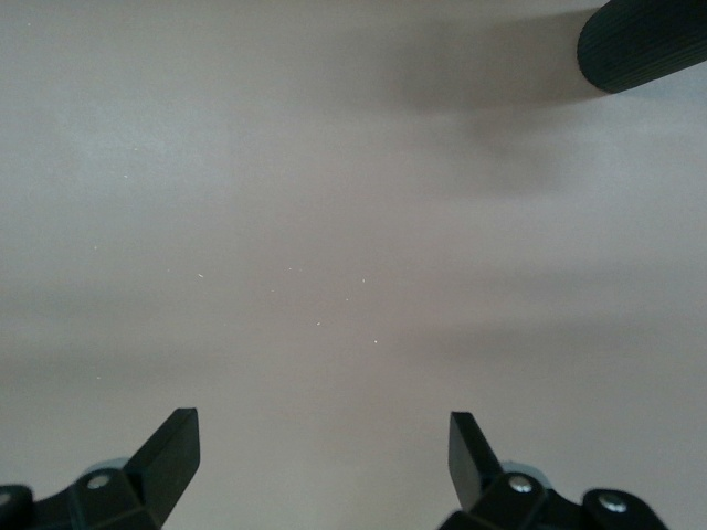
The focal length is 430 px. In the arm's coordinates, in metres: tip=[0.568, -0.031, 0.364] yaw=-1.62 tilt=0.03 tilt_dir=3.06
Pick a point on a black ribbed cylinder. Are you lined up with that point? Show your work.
Black ribbed cylinder: at (636, 41)
Going straight down, the gripper lands at: (344, 273)
Gap right in the picture ≈ 0.270 m
Gap up in the picture ≈ 0.229 m
Picture right, in the arm's axes = (cos(yaw), sin(yaw)) = (cos(-1.62), sin(-1.62)) = (-0.049, -0.999)
Picture up, in the arm's axes = (-sin(yaw), cos(yaw)) = (0.999, -0.049)
Move = gap right × picture right + gap up × picture up = 0.270 × (-0.049, -0.999) + 0.229 × (0.999, -0.049) = (0.216, -0.281) m
New position = tip + move = (0.568, -0.031) + (0.216, -0.281) = (0.784, -0.312) m
Distance to move = √(0.216² + (-0.281)²) = 0.354 m
Lined up (within 0.02 m)? 0.354 ≥ 0.02, so no
